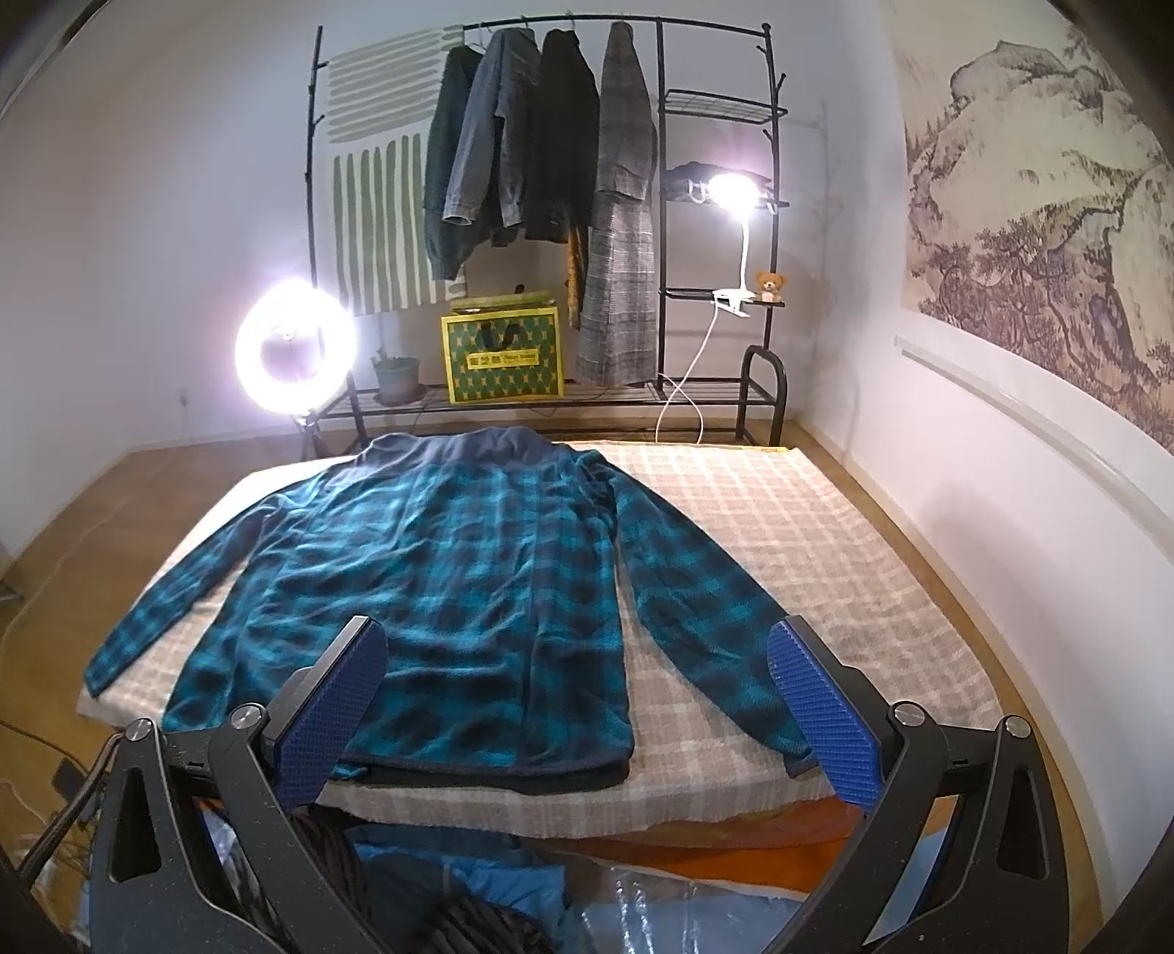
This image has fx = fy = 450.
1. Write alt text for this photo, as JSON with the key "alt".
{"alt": "A gripper's two blue-padded jaws in front of a plaid shirt laid flat on a checked surface, with a clothes rack and bright lights behind."}
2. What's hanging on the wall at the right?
It is a landscape picture of mountains and trees.
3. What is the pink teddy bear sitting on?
The bear is brown; it's on a rack shelf.
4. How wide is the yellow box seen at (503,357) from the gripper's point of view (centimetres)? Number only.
32.6
